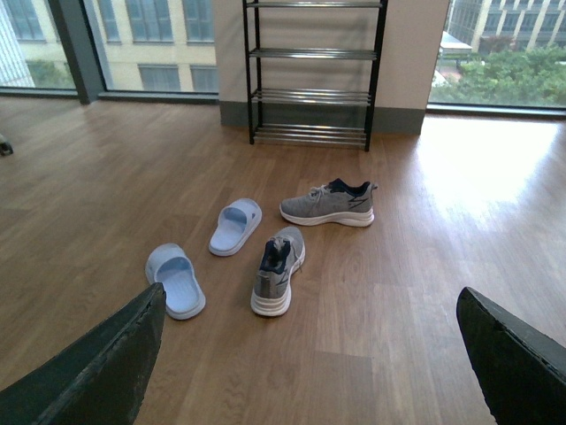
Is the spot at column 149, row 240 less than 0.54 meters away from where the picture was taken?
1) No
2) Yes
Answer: 1) No
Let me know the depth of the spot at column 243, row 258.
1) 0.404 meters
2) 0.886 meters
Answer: 2) 0.886 meters
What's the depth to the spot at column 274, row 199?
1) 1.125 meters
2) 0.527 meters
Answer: 1) 1.125 meters
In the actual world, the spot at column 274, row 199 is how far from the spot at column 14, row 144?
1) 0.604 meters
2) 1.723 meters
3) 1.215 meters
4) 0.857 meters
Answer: 3) 1.215 meters
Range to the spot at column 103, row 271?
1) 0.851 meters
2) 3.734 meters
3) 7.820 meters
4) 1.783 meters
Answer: 1) 0.851 meters
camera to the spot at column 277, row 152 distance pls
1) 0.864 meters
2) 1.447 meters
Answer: 2) 1.447 meters
